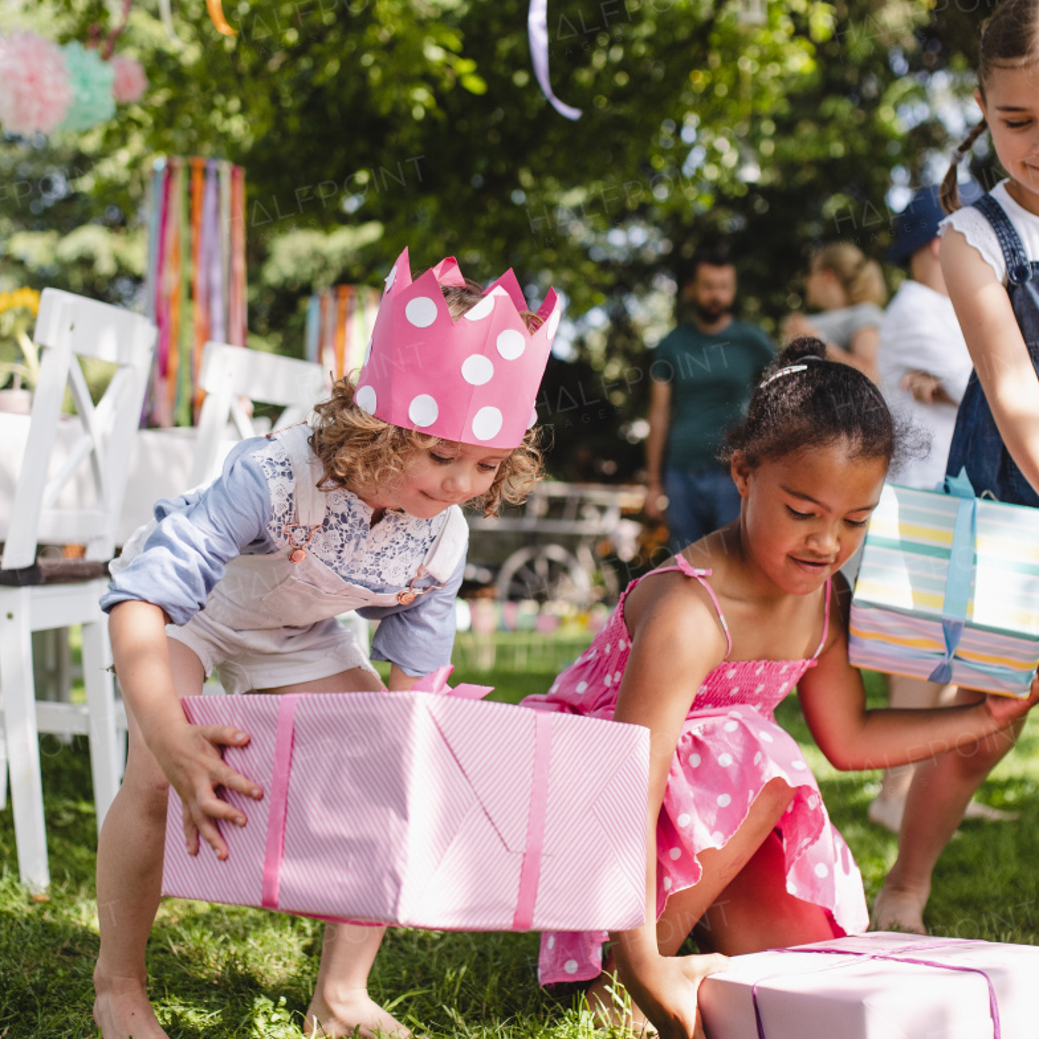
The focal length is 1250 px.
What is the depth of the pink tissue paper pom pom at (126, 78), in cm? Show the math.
Edges: (126, 54), (126, 103)
Physical size ≈ 21.3 cm
Size in the image = 103 − 54 = 49 px
Distance from the camera = focal length × physical size ÷ size in the image = 1250 × 21.3 ÷ 49 = 543.4 cm
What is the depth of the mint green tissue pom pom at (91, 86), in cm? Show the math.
Edges: (77, 42), (74, 130)
Physical size ≈ 35.5 cm
Size in the image = √((77 − 74)² + (130 − 42)²) = 88 px
Distance from the camera = focal length × physical size ÷ size in the image = 1250 × 35.5 ÷ 88 = 504.3 cm
